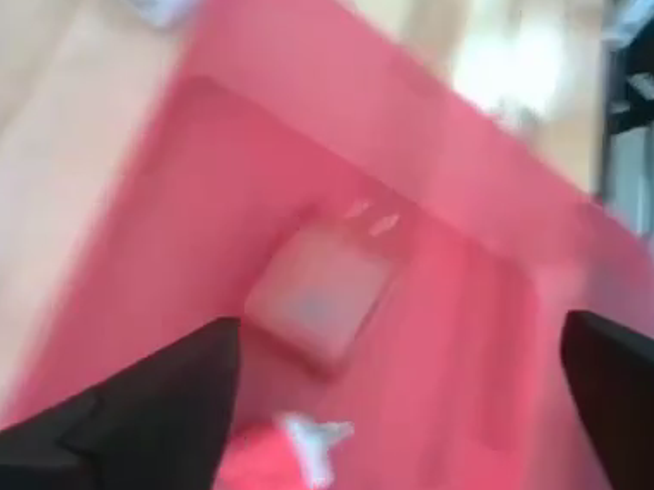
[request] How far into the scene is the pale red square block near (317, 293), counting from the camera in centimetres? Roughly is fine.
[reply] 22 cm
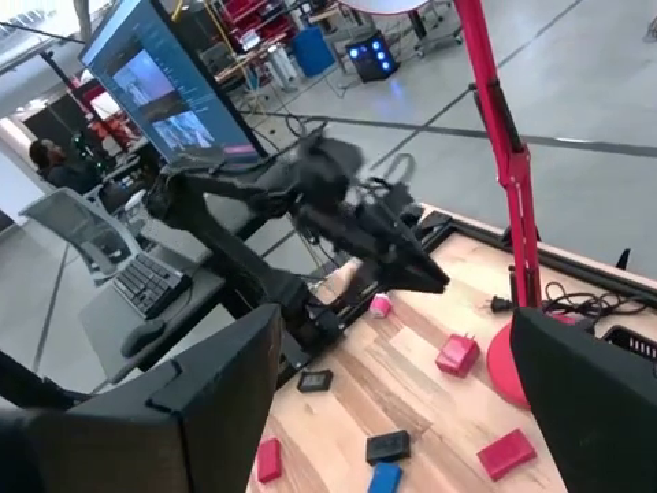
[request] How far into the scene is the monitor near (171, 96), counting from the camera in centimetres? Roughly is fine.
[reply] 112 cm
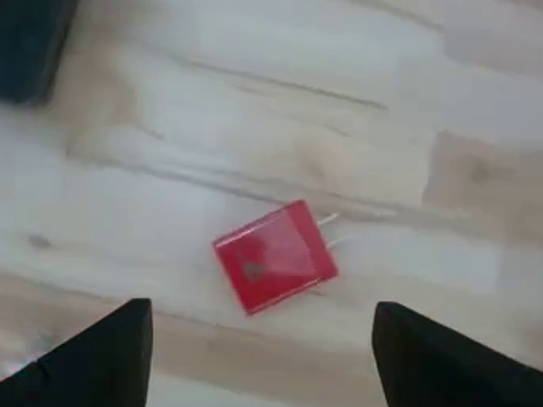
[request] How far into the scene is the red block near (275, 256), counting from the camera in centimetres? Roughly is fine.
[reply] 28 cm
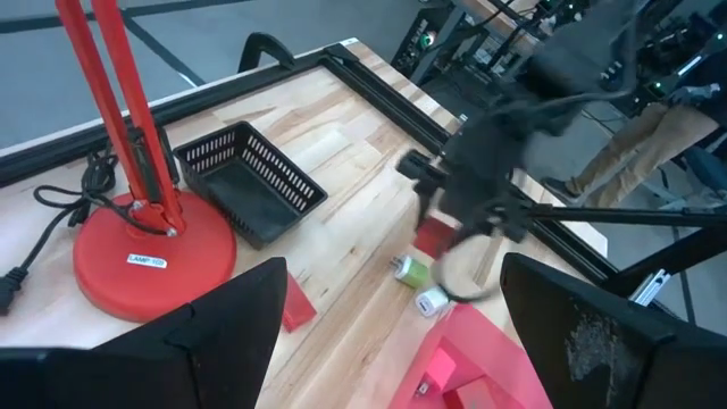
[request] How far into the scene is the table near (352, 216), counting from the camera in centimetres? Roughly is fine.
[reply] 54 cm
